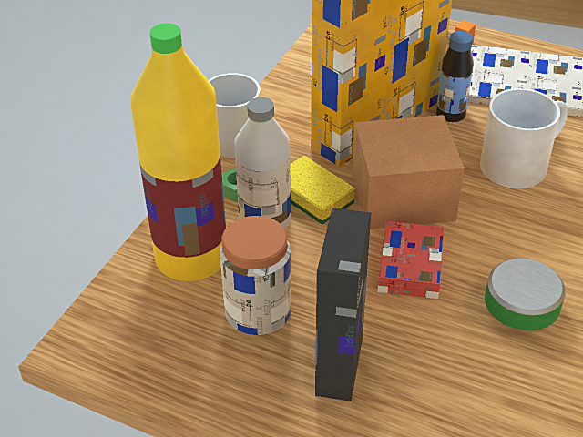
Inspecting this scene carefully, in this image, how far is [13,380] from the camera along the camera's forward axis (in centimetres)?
187.3

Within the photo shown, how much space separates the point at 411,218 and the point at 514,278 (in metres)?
0.160

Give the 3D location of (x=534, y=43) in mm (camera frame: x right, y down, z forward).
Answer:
(376, -271, 1457)

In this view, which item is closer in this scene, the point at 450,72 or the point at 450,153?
the point at 450,153

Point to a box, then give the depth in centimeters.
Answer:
(411, 259), 108.6 centimeters

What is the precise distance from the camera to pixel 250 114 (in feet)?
3.459

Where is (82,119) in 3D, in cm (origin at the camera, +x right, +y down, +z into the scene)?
(-55.2, -26.1, 248.6)

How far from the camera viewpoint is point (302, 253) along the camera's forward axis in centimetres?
113.2

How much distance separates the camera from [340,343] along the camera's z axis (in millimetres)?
914

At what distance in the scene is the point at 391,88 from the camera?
124.0cm

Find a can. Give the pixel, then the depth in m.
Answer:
(525, 294), 1.034 m

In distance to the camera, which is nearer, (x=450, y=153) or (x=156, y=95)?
(x=156, y=95)

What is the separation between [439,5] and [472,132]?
18.5cm

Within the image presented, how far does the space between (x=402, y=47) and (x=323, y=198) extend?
0.225m

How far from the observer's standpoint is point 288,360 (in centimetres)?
101.5

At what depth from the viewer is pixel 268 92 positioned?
137.0 centimetres

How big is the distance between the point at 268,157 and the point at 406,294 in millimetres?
223

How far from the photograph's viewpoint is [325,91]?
1187 mm

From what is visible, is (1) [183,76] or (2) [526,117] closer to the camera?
(1) [183,76]
